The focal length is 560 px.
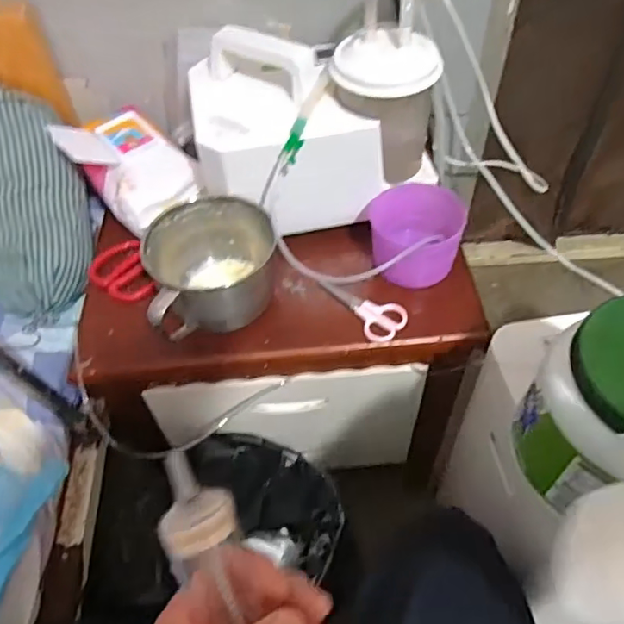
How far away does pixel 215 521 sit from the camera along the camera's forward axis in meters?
0.278

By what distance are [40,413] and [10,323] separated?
0.509 feet

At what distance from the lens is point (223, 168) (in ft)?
1.990

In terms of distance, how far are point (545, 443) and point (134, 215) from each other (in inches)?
20.64

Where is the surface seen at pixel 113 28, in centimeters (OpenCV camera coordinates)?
(-26.6, -37.9, 74.1)

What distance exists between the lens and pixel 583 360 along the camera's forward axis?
0.384m

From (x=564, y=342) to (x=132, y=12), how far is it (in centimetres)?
68.5

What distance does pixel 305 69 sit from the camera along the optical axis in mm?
599

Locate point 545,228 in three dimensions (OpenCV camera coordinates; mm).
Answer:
(499, -178, 1185)

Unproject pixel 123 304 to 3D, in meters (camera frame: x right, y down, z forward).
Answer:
(-0.223, -0.009, 0.667)

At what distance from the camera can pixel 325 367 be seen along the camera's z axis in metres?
0.642

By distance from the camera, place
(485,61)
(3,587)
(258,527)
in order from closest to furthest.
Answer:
1. (3,587)
2. (485,61)
3. (258,527)

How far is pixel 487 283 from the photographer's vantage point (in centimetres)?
122.3

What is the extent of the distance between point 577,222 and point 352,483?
0.820m

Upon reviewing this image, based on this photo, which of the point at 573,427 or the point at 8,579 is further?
the point at 8,579

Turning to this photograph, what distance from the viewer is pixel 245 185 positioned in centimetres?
62.1

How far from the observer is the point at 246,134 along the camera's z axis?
1.963ft

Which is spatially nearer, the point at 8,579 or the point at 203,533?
the point at 203,533

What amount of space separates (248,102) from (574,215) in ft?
2.971

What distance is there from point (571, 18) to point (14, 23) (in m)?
0.843

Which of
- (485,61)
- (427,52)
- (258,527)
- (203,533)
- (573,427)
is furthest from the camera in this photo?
(258,527)

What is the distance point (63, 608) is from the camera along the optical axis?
620 mm

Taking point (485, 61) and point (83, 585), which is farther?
point (485, 61)
